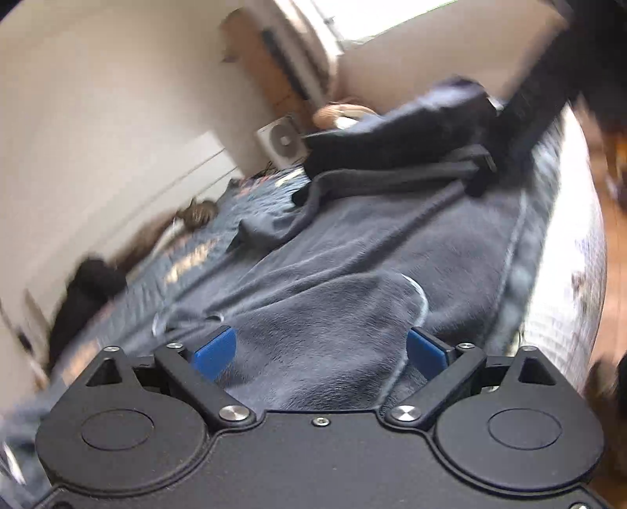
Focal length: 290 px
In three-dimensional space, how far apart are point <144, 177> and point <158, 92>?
Approximately 0.67 m.
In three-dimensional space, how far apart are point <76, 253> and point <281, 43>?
Approximately 1.91 m.
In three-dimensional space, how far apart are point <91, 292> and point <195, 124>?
Approximately 1.31 m.
